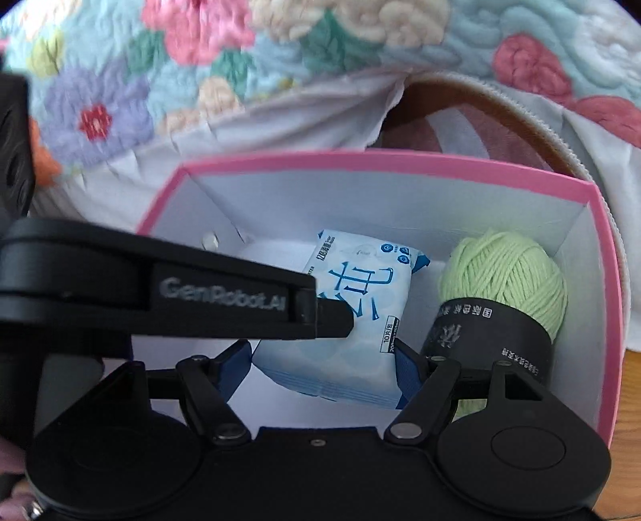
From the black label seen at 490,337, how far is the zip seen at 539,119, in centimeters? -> The direct distance between the black label seen at 490,337 and the zip seen at 539,119 works out to 12.2 cm.
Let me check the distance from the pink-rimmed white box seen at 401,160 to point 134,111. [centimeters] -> The vector from the pink-rimmed white box seen at 401,160 to point 134,111 has a length of 27.5 cm.
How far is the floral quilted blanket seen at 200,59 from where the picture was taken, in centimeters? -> In camera coordinates, the floral quilted blanket seen at 200,59 has a depth of 20.0 cm.
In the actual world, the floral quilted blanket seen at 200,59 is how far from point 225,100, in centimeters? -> The distance separating the floral quilted blanket seen at 200,59 and point 225,100 is roughly 4.8 cm.
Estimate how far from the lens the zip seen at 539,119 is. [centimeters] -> The range from the camera to the zip seen at 539,119 is 11.2 cm.
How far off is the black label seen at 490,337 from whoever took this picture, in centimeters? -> Along the camera's viewing axis, the black label seen at 490,337 is 12.1 cm out.
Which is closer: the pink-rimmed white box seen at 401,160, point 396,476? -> The pink-rimmed white box seen at 401,160 and point 396,476 differ in depth, and the closer of them is point 396,476.
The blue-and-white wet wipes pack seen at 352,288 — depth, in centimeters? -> The blue-and-white wet wipes pack seen at 352,288 appears at a camera distance of 15.1 cm.
